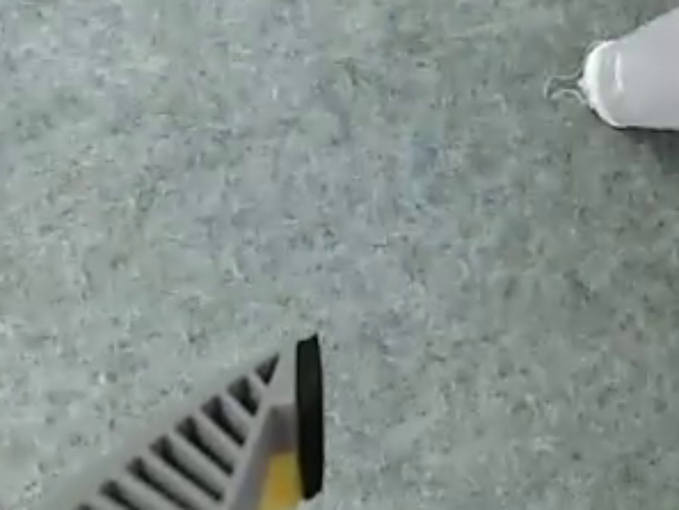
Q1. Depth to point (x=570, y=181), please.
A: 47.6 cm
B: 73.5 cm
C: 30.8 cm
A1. C

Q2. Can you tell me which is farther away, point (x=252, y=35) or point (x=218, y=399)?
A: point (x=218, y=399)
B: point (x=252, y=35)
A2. B

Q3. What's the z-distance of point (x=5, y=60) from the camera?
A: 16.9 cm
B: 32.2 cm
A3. B

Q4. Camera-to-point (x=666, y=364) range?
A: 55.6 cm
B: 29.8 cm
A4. B

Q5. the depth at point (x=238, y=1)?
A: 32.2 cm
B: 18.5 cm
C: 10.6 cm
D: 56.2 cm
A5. A

